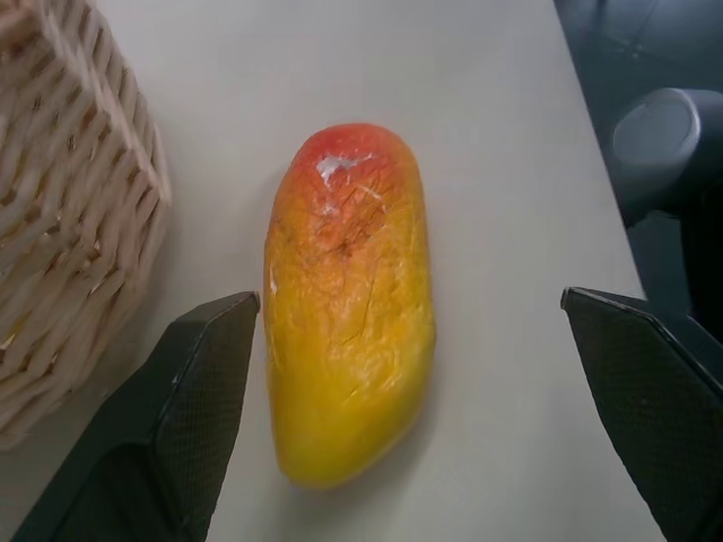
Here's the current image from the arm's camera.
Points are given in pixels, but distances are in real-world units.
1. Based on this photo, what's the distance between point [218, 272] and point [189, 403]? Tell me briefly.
Estimated: 3.9 inches.
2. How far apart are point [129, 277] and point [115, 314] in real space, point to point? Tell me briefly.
The distance is about 0.5 inches.
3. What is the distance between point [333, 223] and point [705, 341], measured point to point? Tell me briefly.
The distance is about 3.5 inches.
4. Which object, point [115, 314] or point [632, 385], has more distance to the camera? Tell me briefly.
It's point [115, 314].
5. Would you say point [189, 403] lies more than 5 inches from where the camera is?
No.
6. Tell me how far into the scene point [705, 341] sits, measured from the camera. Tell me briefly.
It's about 2.7 inches away.
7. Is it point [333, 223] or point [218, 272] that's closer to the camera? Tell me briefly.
Point [333, 223] is the nearer one.
